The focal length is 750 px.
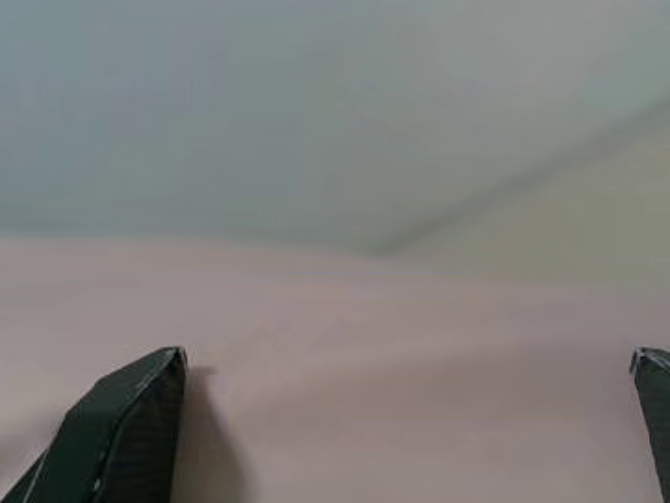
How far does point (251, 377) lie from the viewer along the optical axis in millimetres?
117

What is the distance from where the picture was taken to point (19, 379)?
11.6 cm

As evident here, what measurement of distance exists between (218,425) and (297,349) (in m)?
0.02

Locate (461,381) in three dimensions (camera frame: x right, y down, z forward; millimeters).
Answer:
(19, 20, 114)

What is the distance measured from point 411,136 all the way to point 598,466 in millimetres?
734

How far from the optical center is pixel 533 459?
0.10m

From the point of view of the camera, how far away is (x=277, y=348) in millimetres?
123

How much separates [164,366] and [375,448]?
33 millimetres

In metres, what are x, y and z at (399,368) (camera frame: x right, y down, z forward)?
(0.010, 0.018, 0.117)

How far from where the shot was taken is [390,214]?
33.78 inches

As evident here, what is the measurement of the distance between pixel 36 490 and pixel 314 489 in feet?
0.13

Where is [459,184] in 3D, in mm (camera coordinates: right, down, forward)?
(140, -74, 844)

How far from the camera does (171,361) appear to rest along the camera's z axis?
93 mm

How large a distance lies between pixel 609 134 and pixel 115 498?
2.751 ft

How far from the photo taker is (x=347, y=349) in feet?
0.40

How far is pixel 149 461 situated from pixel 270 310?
52 millimetres

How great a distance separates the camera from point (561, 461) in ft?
0.34

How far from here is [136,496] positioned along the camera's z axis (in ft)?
0.27
